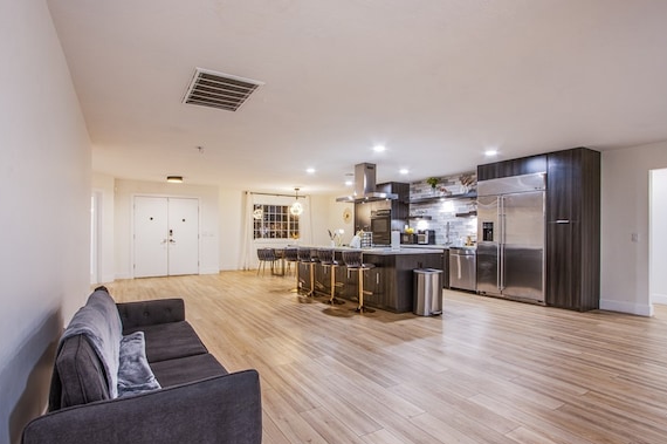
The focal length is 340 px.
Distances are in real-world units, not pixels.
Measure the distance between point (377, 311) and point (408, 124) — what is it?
290 centimetres

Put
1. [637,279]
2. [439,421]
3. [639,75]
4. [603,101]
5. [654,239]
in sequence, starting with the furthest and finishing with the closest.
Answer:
[654,239] → [637,279] → [603,101] → [639,75] → [439,421]

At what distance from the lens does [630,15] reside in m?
2.19

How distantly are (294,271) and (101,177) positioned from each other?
19.0ft

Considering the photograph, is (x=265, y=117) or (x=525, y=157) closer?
(x=265, y=117)

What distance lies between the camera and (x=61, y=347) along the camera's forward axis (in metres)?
1.34

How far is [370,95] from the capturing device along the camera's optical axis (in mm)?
3365

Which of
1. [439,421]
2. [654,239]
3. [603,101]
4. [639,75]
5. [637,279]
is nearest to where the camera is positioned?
[439,421]

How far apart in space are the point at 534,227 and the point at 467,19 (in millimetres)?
4889

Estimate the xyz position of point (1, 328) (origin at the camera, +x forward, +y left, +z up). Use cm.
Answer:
(131, 132, -42)

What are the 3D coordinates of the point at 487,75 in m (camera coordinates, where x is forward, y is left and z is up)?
(2.96, -1.33, 1.26)

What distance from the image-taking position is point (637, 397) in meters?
2.56

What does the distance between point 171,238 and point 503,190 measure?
336 inches

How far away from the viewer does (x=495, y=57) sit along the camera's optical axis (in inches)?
105

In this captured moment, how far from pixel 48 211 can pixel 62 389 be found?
4.76 ft

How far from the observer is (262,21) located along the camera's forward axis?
7.25ft

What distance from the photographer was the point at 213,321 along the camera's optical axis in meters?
4.63

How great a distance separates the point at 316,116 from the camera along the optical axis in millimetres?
3964

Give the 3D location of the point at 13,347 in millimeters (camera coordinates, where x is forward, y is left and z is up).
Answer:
(1451, 1415, -555)

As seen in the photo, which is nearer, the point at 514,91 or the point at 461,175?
the point at 514,91

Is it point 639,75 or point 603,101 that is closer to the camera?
point 639,75

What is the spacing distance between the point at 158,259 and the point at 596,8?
10019 mm

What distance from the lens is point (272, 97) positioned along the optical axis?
3.43 meters
